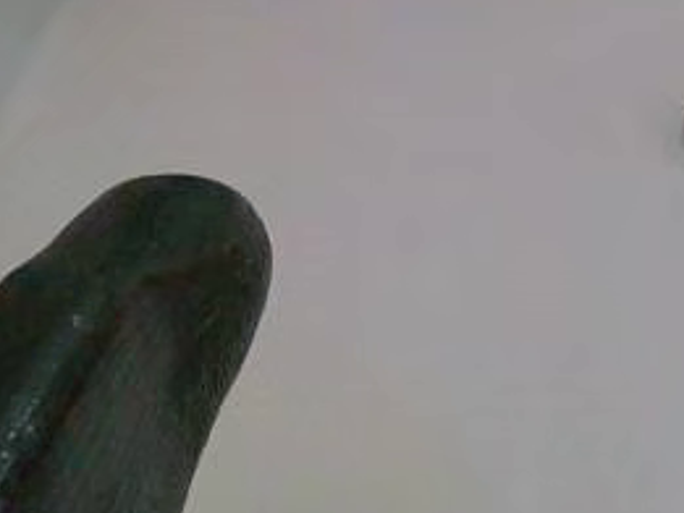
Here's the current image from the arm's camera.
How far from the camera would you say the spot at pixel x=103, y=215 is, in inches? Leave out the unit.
3.5
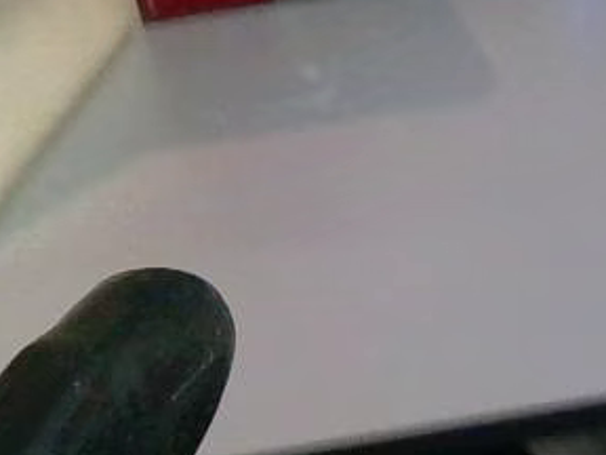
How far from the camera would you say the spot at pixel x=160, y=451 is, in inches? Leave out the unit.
3.3
